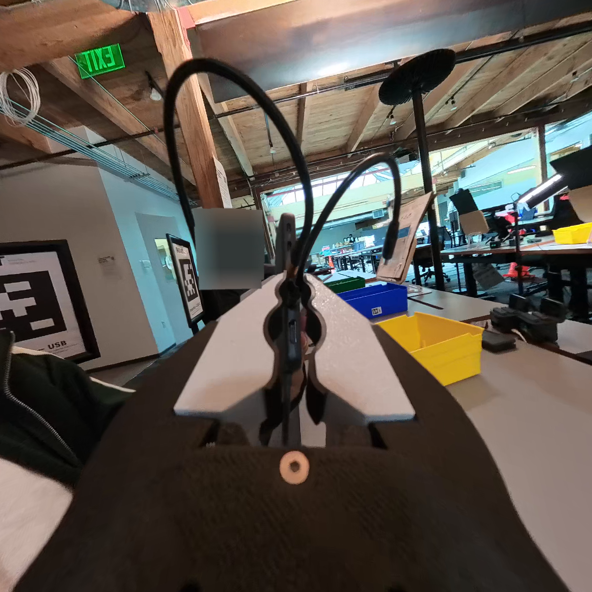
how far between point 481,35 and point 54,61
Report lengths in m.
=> 3.585 metres
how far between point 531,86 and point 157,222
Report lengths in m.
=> 7.804 metres
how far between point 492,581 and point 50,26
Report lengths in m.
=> 3.030 metres
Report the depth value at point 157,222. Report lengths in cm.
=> 469.8 centimetres
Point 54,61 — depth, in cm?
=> 219.8 centimetres
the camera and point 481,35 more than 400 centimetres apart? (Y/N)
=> N
